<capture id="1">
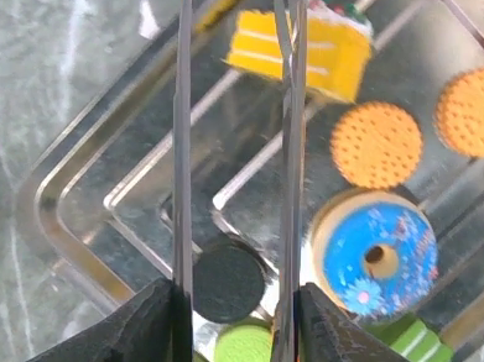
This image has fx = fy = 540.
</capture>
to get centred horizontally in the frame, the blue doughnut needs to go left.
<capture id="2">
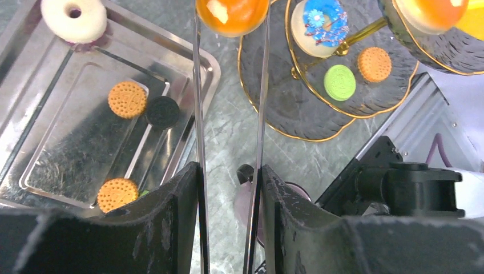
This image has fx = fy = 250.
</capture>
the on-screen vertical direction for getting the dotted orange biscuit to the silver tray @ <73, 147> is down
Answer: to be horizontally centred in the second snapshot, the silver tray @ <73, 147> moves right.
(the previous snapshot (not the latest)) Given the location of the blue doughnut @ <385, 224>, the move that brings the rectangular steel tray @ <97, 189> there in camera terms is 161 mm to the right, 20 mm down and 30 mm back.
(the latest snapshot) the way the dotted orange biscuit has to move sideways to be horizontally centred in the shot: right.
